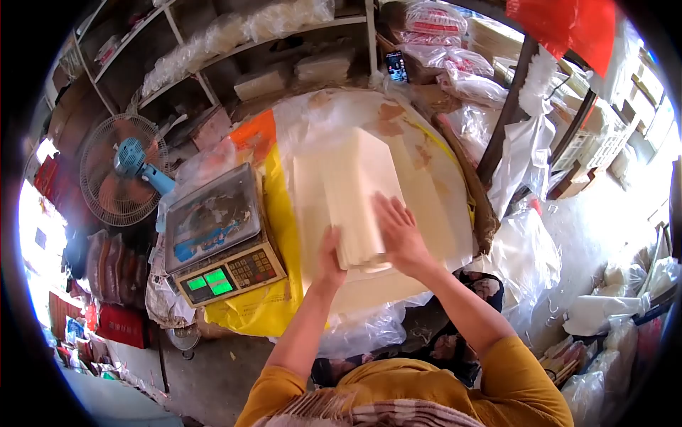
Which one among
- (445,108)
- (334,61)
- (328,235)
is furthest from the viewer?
(334,61)

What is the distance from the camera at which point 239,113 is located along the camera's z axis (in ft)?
3.027

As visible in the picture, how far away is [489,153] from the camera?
0.462 metres

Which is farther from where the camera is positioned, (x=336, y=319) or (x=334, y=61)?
(x=334, y=61)

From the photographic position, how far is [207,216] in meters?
0.486

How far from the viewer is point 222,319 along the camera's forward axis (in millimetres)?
442

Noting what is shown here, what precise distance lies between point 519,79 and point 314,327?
59.7 centimetres

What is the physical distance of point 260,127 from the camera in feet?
2.504

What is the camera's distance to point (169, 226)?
0.471m

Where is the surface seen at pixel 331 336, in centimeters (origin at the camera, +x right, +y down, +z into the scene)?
(-5.1, 28.7, 43.2)

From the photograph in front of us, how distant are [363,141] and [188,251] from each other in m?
0.512

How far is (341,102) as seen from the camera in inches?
30.16

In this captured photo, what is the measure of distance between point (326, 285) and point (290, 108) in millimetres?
698

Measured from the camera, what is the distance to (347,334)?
1.421ft

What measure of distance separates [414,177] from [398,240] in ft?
0.933

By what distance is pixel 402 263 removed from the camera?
1.022 feet

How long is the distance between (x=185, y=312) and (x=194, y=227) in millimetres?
304

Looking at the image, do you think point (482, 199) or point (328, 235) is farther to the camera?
point (482, 199)

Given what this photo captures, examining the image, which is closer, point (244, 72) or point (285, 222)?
point (285, 222)

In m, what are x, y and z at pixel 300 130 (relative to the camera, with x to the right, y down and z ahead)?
(-0.179, -0.260, 0.677)

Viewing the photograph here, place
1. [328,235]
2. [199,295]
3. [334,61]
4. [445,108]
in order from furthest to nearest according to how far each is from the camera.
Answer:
[334,61] > [445,108] > [199,295] > [328,235]

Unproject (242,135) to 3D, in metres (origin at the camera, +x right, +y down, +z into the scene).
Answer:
(-0.456, -0.300, 0.771)

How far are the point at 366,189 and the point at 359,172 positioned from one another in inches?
1.42
